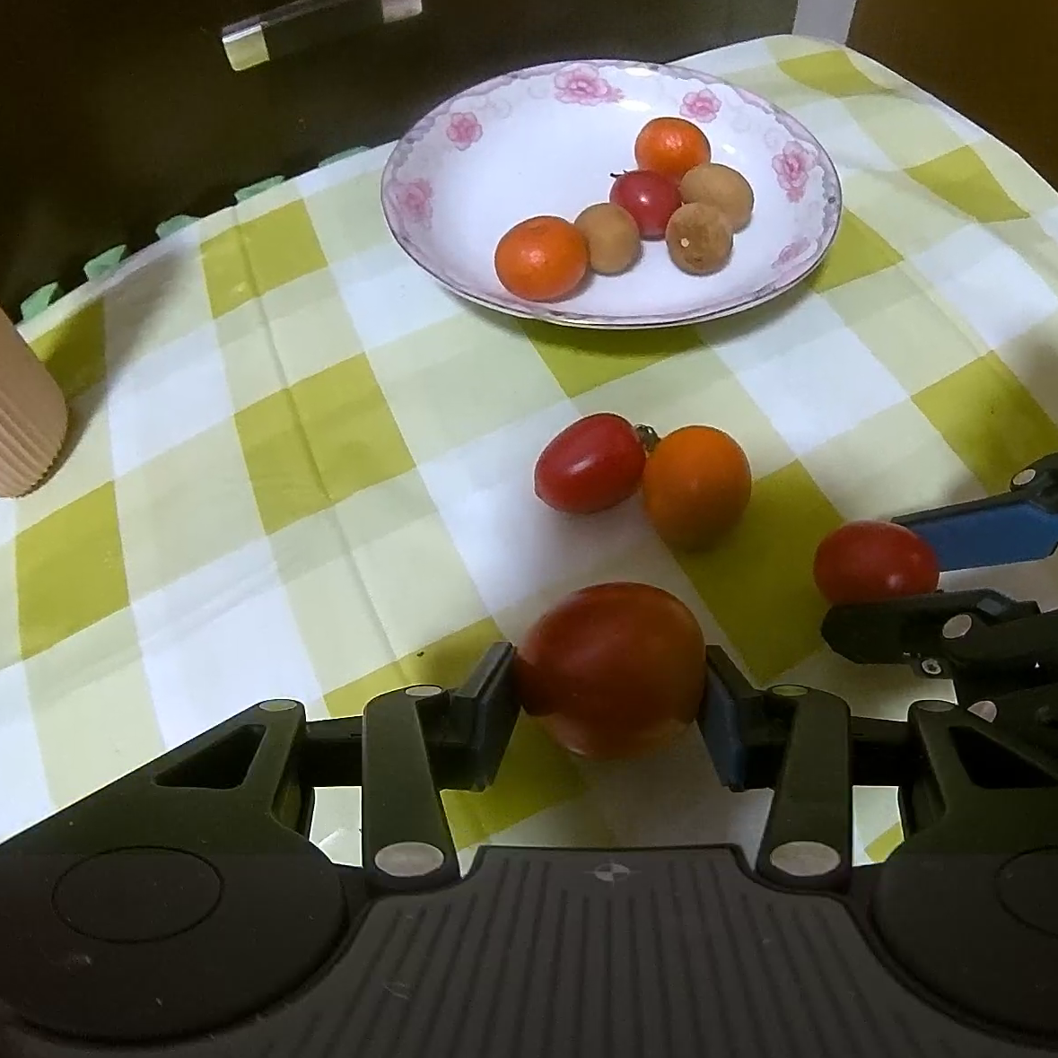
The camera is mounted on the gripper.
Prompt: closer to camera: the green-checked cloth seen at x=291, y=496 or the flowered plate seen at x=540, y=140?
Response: green-checked cloth

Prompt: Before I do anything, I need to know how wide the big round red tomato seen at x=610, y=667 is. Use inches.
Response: 1.5

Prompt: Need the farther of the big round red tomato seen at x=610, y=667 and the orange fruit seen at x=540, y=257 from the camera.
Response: orange fruit

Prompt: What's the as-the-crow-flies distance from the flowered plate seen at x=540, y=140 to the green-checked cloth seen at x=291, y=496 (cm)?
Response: 19.8

